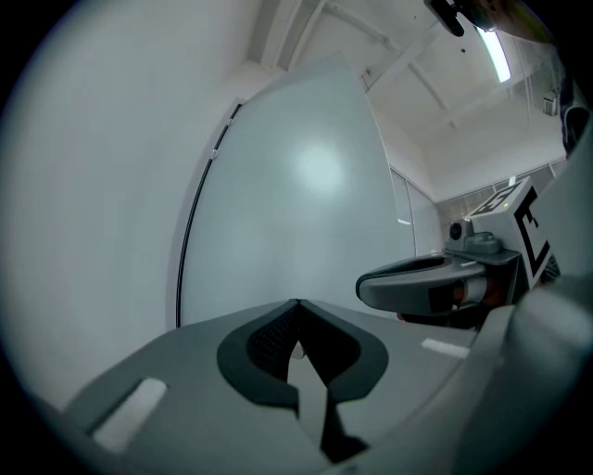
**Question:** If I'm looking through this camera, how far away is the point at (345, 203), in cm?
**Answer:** approx. 101.8 cm

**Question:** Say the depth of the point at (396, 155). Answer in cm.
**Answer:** approx. 154.2 cm

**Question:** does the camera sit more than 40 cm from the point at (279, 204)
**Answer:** yes

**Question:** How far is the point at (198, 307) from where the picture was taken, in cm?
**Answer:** approx. 58.8 cm

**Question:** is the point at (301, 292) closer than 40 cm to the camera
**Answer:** no

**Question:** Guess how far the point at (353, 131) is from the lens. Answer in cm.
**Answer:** approx. 124.8 cm

